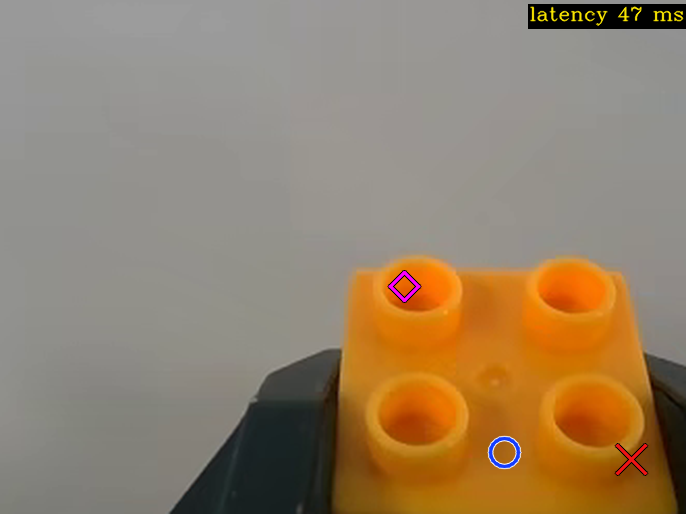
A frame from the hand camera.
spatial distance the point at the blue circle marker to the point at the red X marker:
1 cm.
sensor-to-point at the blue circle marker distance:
7 cm.
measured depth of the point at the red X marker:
7 cm.
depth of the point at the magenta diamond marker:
9 cm.
